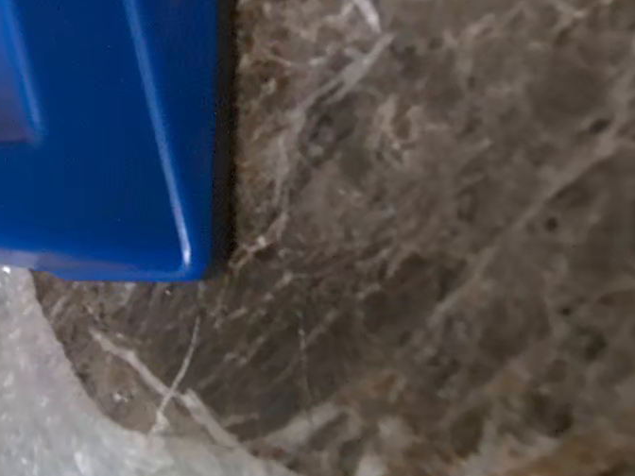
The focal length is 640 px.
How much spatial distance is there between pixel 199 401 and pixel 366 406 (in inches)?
1.76

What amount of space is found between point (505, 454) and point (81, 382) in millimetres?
119

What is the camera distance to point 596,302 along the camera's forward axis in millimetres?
93

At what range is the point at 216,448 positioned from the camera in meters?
0.137

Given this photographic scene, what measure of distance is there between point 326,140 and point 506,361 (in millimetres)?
51

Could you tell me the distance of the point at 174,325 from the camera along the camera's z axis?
0.484 ft

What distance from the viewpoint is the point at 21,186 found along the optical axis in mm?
104

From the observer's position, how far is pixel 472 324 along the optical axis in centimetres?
10.3

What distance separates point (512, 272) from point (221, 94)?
7.0cm

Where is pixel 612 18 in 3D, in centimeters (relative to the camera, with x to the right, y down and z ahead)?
(4.1, -2.9, 9.4)

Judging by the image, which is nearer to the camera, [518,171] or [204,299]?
[518,171]

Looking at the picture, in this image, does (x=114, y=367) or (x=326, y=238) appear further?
(x=114, y=367)

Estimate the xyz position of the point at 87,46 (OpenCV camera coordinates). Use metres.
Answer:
(-0.042, -0.032, 0.112)

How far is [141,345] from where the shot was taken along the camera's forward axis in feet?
0.511

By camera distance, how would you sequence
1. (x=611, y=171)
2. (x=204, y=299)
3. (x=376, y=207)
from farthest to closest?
(x=204, y=299) > (x=376, y=207) > (x=611, y=171)

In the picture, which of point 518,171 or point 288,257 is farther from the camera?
point 288,257

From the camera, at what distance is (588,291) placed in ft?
0.306

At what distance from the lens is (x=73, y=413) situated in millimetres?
169

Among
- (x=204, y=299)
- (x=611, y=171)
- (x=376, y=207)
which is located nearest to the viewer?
(x=611, y=171)

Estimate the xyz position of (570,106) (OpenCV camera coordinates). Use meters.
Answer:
(0.036, -0.018, 0.097)

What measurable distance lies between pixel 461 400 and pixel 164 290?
7.7cm

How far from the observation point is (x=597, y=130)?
94 mm
